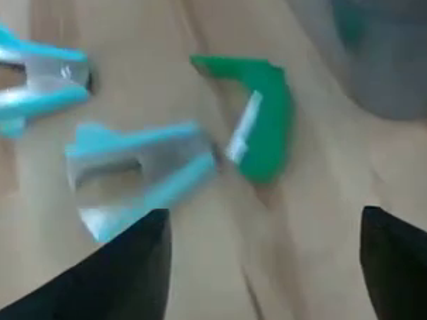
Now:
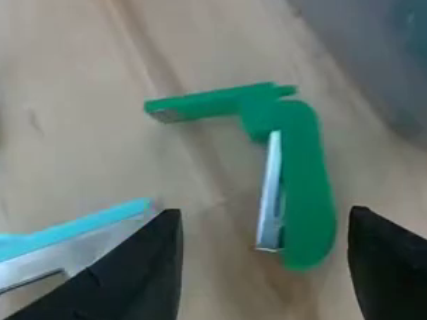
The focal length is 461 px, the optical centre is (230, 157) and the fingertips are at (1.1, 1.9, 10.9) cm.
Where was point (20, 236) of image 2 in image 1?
[115, 135]
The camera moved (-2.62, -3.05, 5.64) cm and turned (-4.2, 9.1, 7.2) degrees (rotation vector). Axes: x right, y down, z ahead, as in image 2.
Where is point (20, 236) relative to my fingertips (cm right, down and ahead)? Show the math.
In image 1: (115, 135)
Lens distortion: small
With the camera's turn undone = (115, 135) rotated by (4.2, -9.1, -7.2) degrees = (28, 119)
Shift in y = 119 - 236 = -117 px
Pixels from centre = 119 - 157 = -38 px
Depth = (focal length * move down - pixels from centre * move ahead) / shift = (461 * (-3.05) - (-38) * 5.64) / (-117) = (-1406.05 - (-214.32)) / (-117) = -1191.73 / (-117) = 10.2 cm
Right of the camera = (x - centre x) * depth / focal length = (20 - 230) * 10.2 / 461 = -4.6 cm
Down from the camera = (y - centre y) * depth / focal length = (236 - 157) * 10.2 / 461 = 1.7 cm
From the fingertips = (right, down, depth) - fingertips = (-4.6, 1.7, 10.2) - (1.1, 1.9, 10.9) = (-5.7, -0.2, -0.7) cm
Between the fingers? no
